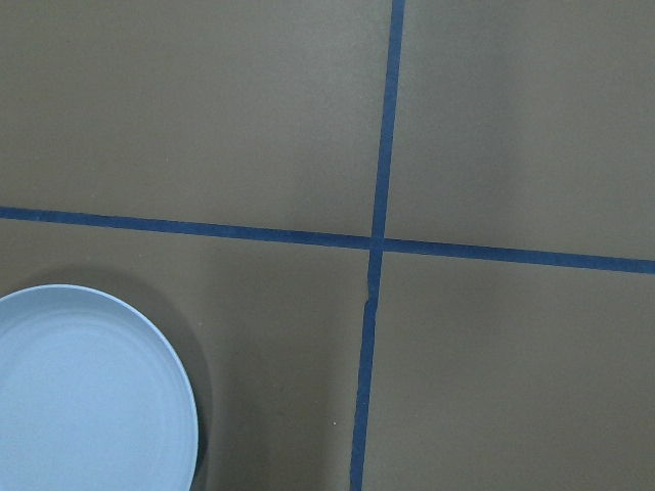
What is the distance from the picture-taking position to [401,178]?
38.2 cm

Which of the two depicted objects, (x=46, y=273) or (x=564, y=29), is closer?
(x=564, y=29)

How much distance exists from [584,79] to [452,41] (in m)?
0.11

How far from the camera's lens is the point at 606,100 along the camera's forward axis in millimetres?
372

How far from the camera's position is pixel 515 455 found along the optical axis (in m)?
0.36

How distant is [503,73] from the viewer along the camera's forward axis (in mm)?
381

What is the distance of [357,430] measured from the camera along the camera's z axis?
0.37m

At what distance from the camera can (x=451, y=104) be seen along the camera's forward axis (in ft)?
1.26

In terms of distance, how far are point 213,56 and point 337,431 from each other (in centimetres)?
32.6

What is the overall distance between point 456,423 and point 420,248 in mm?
138

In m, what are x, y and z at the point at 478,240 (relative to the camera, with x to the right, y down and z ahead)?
(0.118, -0.002, 0.372)

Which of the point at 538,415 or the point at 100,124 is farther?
the point at 100,124

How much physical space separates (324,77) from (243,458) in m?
0.32

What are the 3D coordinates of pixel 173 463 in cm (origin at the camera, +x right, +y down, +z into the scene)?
(-12.2, 17.3, 37.2)

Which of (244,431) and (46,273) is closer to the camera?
(244,431)

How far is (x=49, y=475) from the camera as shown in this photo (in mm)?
384

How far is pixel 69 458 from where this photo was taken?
384 millimetres

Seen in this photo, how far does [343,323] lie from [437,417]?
0.10m

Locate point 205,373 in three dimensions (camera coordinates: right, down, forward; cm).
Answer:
(-10.0, 10.6, 38.5)

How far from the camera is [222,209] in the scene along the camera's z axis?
39.3 centimetres

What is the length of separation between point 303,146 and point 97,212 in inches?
7.26
